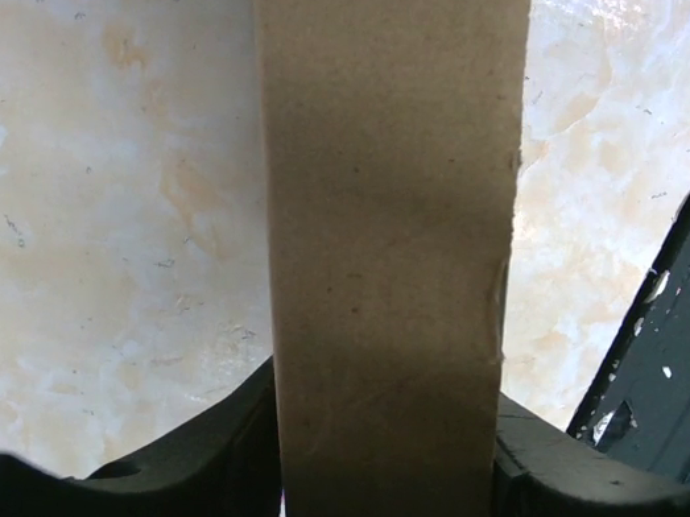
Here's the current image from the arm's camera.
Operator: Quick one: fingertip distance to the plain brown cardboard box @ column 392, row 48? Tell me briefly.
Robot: Approximately 9.3 cm.
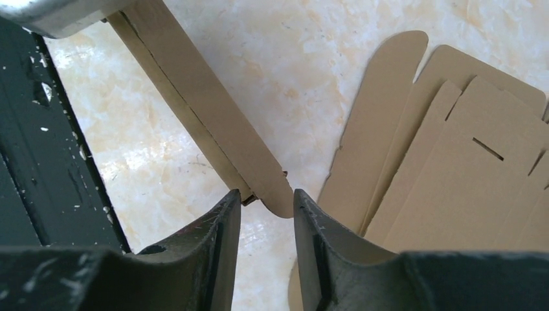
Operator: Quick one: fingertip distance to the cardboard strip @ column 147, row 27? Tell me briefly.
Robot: Approximately 11.1 cm.
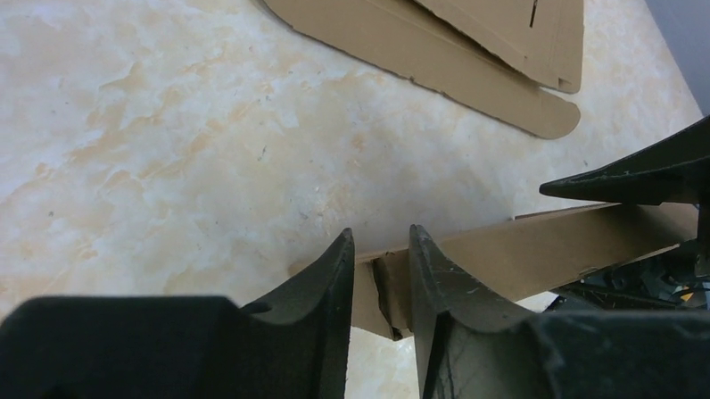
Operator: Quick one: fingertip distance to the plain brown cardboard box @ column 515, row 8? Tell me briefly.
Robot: Approximately 35.4 cm.
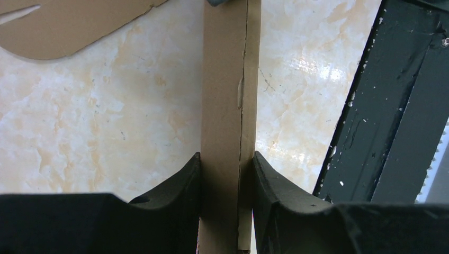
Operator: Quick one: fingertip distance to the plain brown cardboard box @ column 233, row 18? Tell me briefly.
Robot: Approximately 8.2 cm.
